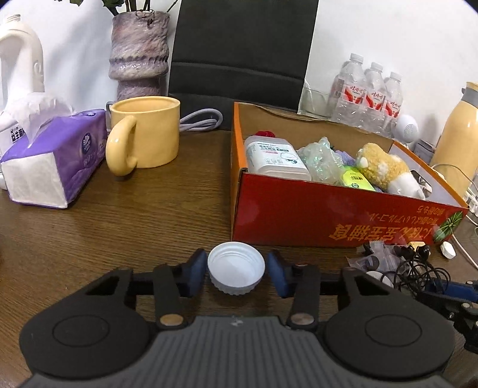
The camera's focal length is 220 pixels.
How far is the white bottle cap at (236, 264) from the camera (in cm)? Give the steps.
Actual span ≈ 3.8 cm
Endpoints: (236, 241), (236, 295)
Span in pixels = 295 − 241 = 54 px
Distance from the camera = focal length × actual span ÷ span in pixels = 220 × 3.8 ÷ 54 = 15.5 cm
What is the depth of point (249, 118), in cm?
34.1
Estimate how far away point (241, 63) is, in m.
0.35
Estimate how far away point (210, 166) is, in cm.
29.5
